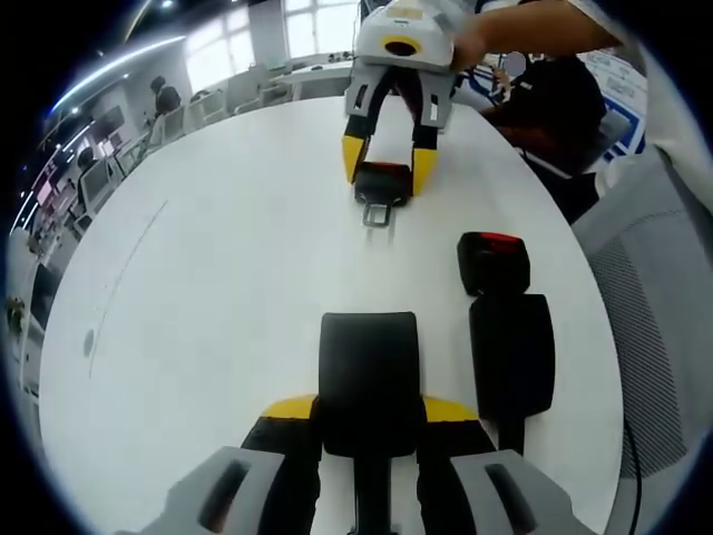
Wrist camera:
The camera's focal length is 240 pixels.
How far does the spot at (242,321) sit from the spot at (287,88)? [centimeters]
238.0 cm
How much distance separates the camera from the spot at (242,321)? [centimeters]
15.1 cm
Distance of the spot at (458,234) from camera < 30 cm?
yes
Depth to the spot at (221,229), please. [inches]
8.1 in
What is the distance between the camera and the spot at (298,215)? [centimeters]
20.7 cm
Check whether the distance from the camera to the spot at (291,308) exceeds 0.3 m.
no
